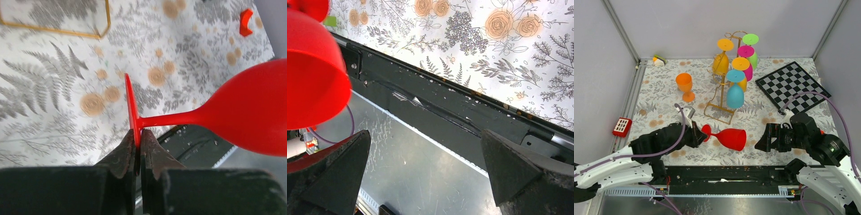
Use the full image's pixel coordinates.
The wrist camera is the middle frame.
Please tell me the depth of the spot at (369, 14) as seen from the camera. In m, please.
0.441 m.

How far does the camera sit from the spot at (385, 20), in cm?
41.7 cm.

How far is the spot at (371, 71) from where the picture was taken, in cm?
47.9 cm.

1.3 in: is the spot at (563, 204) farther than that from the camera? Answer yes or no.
Yes.

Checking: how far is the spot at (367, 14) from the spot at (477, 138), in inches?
14.4 in.

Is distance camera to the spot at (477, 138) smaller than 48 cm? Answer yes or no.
Yes.

